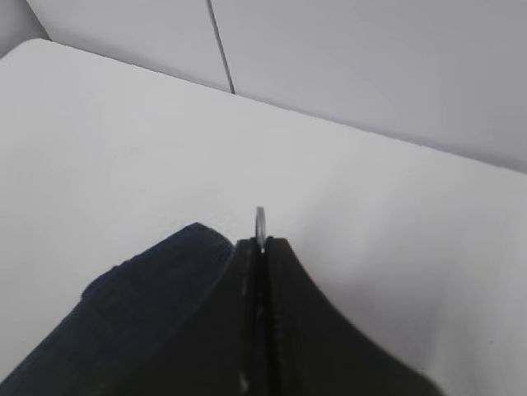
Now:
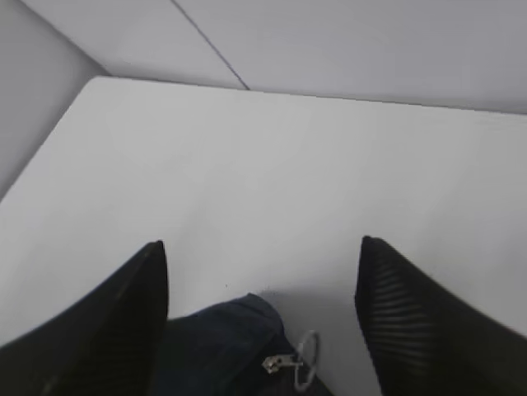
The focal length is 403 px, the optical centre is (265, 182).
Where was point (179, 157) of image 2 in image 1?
[150, 143]
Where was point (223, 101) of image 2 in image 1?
[204, 97]
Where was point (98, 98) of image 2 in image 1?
[38, 63]
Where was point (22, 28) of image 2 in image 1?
out of view
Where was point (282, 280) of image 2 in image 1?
hidden
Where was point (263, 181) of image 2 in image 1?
[252, 180]
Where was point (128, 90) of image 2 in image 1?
[82, 63]
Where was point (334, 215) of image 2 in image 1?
[328, 221]
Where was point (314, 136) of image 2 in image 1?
[305, 147]
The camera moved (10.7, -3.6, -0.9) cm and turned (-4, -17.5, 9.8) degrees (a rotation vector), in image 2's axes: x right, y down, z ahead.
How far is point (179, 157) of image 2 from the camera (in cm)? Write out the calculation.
In image 1: (150, 143)
Lens distortion: small
Without the rotation = (150, 143) rotated by (4, 17.5, -9.8) degrees = (268, 126)
Parallax in x = 268 - 179 = 89 px
Pixels from centre = 268 - 265 = 3 px
Depth = (focal length × move right - pixels from centre × move ahead) / parallax = (403 × 10.7 - 3 × (-0.9)) / 89 = (4312.1 - (-2.7)) / 89 = 4314.8 / 89 = 48.5 cm
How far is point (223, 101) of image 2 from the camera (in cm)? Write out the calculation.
In image 1: (204, 97)
Lens distortion: small
Without the rotation = (204, 97) rotated by (4, 17.5, -9.8) degrees = (311, 69)
Parallax in x = 311 - 223 = 88 px
Pixels from centre = 311 - 265 = 46 px
Depth = (focal length × move right - pixels from centre × move ahead) / parallax = (403 × 10.7 - 46 × (-0.9)) / 88 = (4312.1 - (-41.4)) / 88 = 4353.5 / 88 = 49.5 cm
